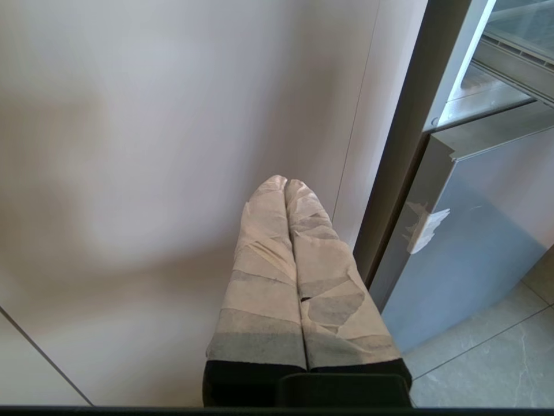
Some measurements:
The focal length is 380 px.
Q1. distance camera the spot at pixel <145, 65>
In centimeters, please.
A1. About 31 cm

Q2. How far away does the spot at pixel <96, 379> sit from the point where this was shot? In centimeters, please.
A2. About 60 cm

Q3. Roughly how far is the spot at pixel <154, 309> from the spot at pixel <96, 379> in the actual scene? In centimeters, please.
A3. About 19 cm

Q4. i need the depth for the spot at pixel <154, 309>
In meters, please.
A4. About 0.54 m

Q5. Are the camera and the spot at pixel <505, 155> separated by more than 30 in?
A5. Nope

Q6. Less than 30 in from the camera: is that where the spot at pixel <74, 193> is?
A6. Yep

